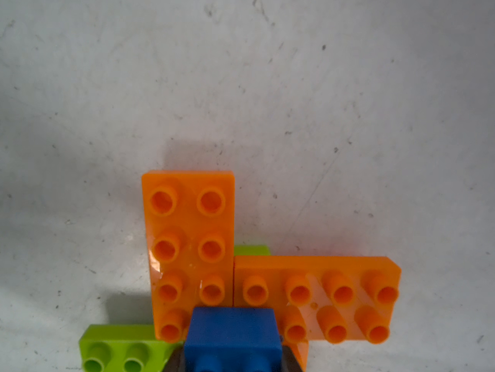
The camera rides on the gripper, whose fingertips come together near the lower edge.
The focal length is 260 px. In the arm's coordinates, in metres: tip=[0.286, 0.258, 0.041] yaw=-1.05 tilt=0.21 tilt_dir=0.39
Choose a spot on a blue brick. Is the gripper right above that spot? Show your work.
Blue brick: pixel (232, 331)
Spot straight below the gripper: (237, 362)
Offset right in the picture ≈ -0.002 m
Offset up in the picture ≈ 0.016 m
Picture right, in the arm's axes = (cos(yaw), sin(yaw)) = (cos(-1.05), sin(-1.05)) = (0.498, -0.867)
Picture up, in the arm's axes = (-sin(yaw), cos(yaw)) = (0.867, 0.498)
Move = offset right × picture right + offset up × picture up = -0.002 × (0.498, -0.867) + 0.016 × (0.867, 0.498) = (0.013, 0.010) m
Target = tip + move = (0.286, 0.258) + (0.013, 0.010) = (0.299, 0.268) m
Length of the move = √(0.013² + 0.010²) = 0.016 m
Lined up (within 0.02 m)? 0.016 < 0.02, so yes
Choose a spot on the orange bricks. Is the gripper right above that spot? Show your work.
Orange bricks: pixel (189, 244)
Spot straight below the gripper: (237, 362)
Offset right in the picture ≈ -0.017 m
Offset up in the picture ≈ 0.041 m
Picture right, in the arm's axes = (cos(yaw), sin(yaw)) = (cos(-1.05), sin(-1.05)) = (0.498, -0.867)
Picture up, in the arm's axes = (-sin(yaw), cos(yaw)) = (0.867, 0.498)
Move = offset right × picture right + offset up × picture up = -0.017 × (0.498, -0.867) + 0.041 × (0.867, 0.498) = (0.027, 0.035) m
Target = tip + move = (0.286, 0.258) + (0.027, 0.035) = (0.313, 0.293) m
Length of the move = √(0.027² + 0.035²) = 0.044 m
Lined up (within 0.02 m)? 0.044 ≥ 0.02, so no
